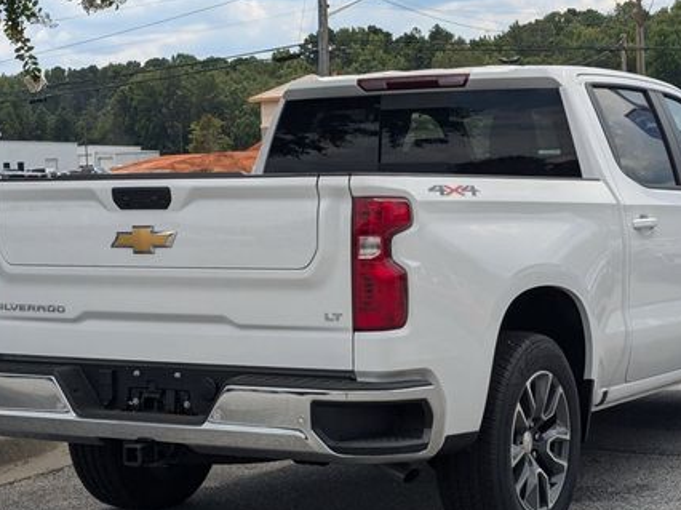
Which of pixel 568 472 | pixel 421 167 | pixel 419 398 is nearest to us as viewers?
pixel 419 398

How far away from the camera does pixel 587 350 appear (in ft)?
19.0

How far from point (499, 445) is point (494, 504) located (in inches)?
9.4

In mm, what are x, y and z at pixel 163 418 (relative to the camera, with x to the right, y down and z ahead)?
(-674, 623, 4980)

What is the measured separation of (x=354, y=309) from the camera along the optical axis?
4.64 m

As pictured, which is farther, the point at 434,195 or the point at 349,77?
the point at 349,77

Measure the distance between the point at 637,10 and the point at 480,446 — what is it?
2648 inches

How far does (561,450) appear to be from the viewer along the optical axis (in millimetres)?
5578

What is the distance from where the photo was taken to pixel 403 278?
15.3ft

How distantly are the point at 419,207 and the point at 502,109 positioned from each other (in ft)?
6.17

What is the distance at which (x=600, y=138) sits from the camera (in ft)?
20.6

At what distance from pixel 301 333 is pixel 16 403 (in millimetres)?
1338

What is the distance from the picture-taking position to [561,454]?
18.3ft

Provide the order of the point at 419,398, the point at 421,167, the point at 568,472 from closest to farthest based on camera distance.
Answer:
the point at 419,398 → the point at 568,472 → the point at 421,167

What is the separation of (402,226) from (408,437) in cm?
78

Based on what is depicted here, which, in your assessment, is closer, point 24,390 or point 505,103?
point 24,390

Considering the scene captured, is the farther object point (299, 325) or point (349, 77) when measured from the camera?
point (349, 77)

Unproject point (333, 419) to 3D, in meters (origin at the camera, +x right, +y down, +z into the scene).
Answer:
(-0.03, 0.59, 4.64)

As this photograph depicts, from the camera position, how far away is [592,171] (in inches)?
240

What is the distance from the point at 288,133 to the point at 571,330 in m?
2.04

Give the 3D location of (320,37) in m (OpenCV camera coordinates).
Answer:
(-0.67, -7.34, 43.99)

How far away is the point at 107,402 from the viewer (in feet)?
17.0

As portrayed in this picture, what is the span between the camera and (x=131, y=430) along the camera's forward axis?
16.5 feet
